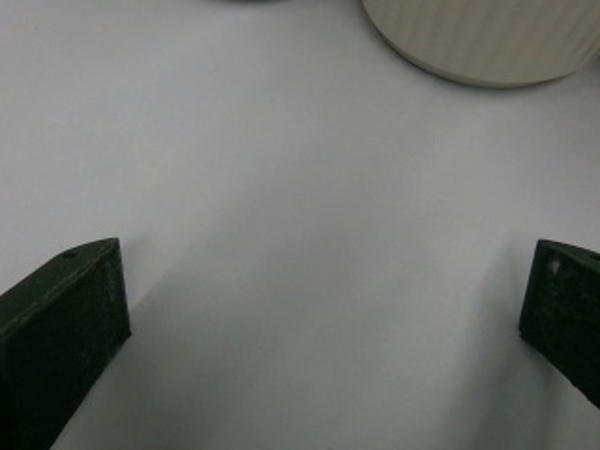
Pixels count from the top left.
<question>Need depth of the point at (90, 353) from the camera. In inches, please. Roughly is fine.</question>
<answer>Maybe 3 in.</answer>
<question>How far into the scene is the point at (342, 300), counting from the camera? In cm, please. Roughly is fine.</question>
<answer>10 cm, roughly.</answer>
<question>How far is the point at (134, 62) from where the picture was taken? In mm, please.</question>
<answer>I'd estimate 134 mm.</answer>
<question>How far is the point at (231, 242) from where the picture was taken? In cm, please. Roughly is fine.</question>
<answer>Somewhere near 11 cm.</answer>
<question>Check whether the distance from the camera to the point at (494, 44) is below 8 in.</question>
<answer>yes</answer>
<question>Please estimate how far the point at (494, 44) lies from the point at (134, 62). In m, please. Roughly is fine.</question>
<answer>The distance is about 0.11 m.</answer>
